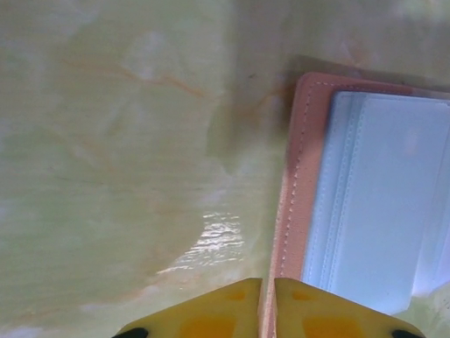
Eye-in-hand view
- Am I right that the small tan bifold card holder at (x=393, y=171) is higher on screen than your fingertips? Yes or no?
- Yes.
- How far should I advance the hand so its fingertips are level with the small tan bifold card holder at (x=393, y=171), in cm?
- Approx. 4.4 cm.
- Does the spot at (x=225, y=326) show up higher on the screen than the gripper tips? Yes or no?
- No.
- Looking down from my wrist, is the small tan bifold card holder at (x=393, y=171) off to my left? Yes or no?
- No.
